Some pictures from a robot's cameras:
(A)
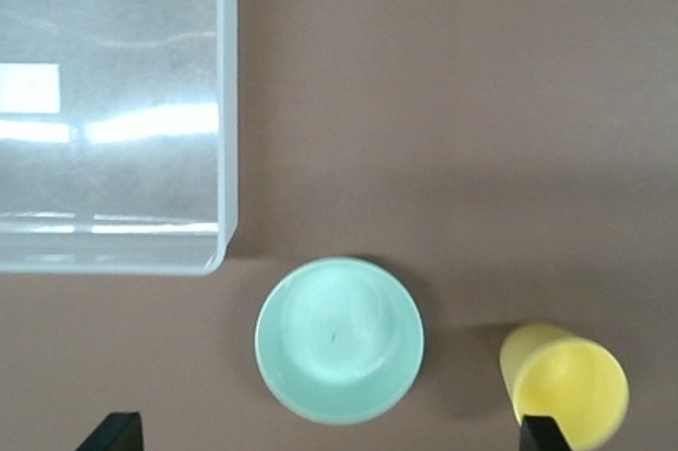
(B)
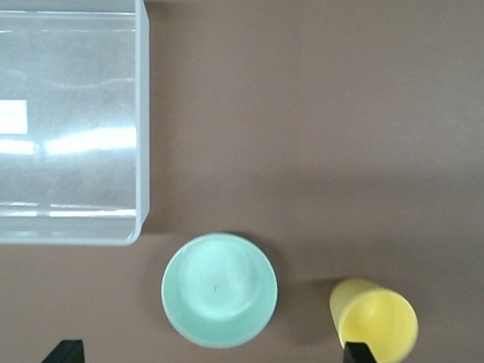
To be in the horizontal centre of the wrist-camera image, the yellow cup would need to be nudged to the left.
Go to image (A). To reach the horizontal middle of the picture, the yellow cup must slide left.
